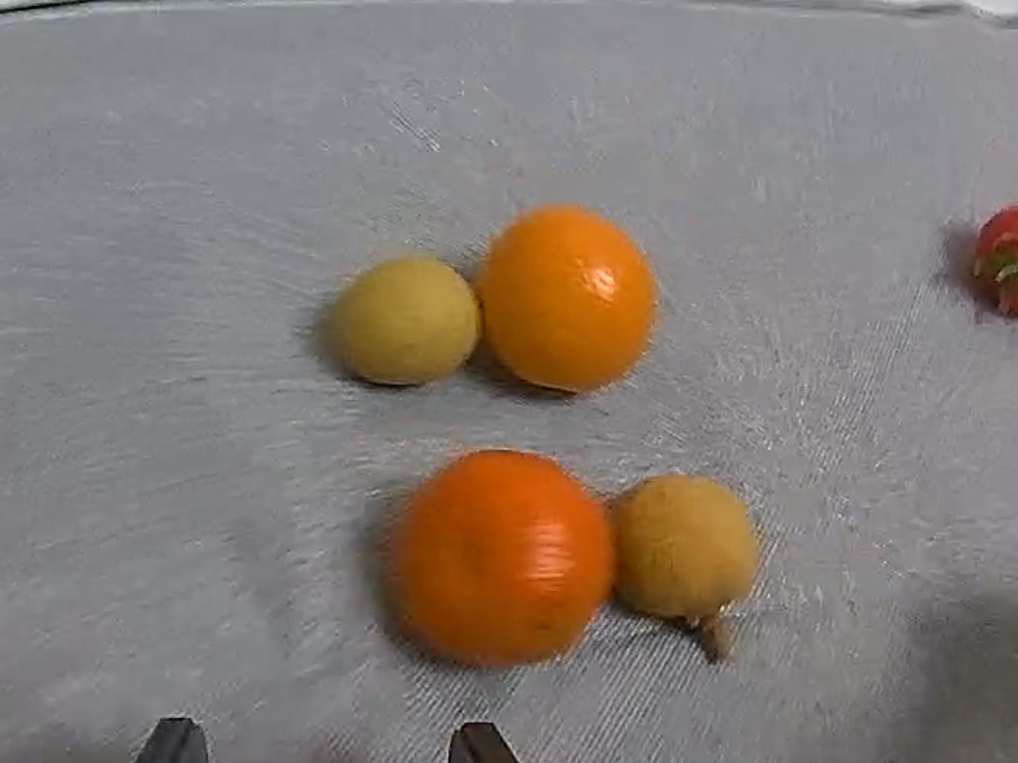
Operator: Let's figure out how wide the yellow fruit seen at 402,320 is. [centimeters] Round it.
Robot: 3
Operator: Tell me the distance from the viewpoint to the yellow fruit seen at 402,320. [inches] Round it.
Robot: 9
